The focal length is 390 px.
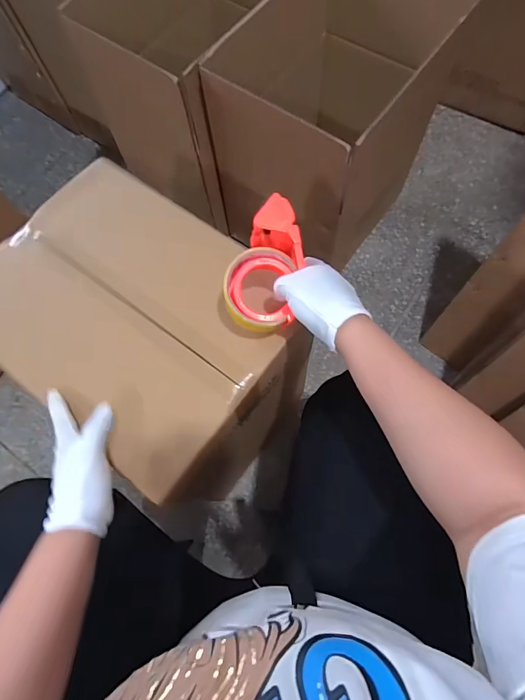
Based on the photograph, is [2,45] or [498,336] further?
[2,45]

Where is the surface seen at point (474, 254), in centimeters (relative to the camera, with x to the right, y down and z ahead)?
(53.7, -24.3, 99.0)

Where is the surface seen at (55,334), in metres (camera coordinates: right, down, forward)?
(-0.253, -0.019, 0.477)

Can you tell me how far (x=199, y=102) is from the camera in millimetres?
690

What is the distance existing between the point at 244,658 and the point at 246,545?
24.15 inches

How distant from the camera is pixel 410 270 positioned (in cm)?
99.7

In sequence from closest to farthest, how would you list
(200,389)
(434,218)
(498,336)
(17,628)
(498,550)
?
1. (498,550)
2. (17,628)
3. (200,389)
4. (498,336)
5. (434,218)

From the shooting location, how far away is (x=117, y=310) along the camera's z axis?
1.613 ft

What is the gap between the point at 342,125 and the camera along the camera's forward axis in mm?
1091

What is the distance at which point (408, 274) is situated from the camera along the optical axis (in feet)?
3.264

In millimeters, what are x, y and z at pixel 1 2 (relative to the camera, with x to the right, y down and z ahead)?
(-584, -776, 874)

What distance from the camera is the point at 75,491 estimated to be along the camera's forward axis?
36.6 centimetres

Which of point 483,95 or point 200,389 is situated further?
point 483,95

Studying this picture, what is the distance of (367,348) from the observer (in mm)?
365

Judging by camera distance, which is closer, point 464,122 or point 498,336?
point 498,336

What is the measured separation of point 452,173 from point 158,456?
109.8 cm

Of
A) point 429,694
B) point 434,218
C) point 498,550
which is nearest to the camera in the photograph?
point 429,694

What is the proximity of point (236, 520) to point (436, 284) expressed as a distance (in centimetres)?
73.2

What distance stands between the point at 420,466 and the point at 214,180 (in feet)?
2.471

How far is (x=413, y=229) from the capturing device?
1.039 meters

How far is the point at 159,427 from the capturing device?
0.445 m

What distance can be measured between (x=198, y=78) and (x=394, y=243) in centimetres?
61.1
